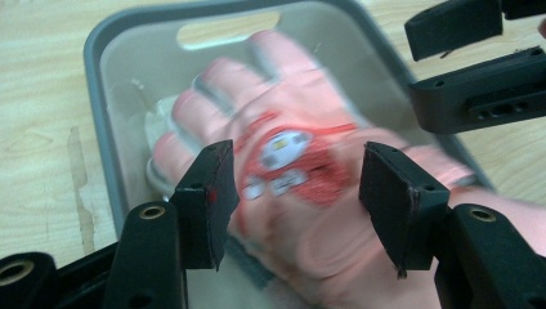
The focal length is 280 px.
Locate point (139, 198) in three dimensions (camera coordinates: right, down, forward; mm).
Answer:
(-75, 25, 156)

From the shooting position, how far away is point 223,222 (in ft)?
0.291

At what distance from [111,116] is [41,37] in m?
0.190

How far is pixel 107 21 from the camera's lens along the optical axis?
0.176 metres

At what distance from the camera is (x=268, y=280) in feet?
0.657

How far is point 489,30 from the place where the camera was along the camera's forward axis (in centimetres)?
13.8

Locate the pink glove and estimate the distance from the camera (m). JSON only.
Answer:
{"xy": [290, 160], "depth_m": 0.130}

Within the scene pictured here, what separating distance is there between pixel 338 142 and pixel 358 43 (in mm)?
134

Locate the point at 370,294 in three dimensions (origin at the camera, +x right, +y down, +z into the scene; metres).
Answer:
(0.036, 0.051, 0.102)

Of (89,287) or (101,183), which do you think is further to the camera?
(101,183)

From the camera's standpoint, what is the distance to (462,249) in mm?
59

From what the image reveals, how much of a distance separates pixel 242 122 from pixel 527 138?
33.1cm

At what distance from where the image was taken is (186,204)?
72 millimetres

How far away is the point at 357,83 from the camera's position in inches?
9.24

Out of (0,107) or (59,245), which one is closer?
(59,245)

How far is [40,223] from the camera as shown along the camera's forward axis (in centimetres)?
19.8

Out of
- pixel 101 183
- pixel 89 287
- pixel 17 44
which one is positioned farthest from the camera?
pixel 17 44

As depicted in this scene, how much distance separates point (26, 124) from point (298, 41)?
0.240 metres
